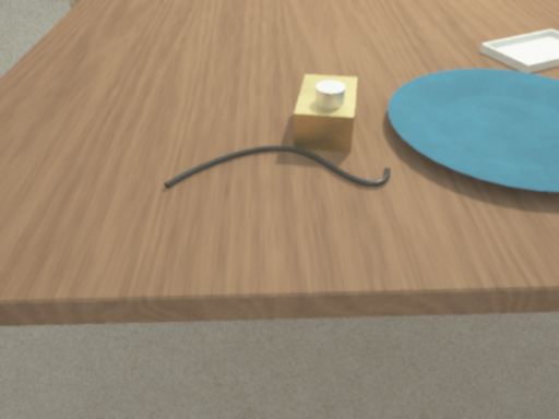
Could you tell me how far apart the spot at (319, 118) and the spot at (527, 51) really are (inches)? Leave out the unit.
16.2
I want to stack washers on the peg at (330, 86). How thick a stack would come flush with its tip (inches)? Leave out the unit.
0.7
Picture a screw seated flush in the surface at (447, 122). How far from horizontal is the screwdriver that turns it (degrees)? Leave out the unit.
90
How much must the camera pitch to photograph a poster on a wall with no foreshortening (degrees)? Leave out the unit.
39
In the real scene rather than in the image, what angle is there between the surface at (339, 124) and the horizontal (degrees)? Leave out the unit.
90
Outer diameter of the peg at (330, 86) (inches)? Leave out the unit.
1.2
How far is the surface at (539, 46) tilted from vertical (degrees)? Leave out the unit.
90
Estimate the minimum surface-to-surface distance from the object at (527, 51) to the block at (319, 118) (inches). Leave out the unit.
10.2
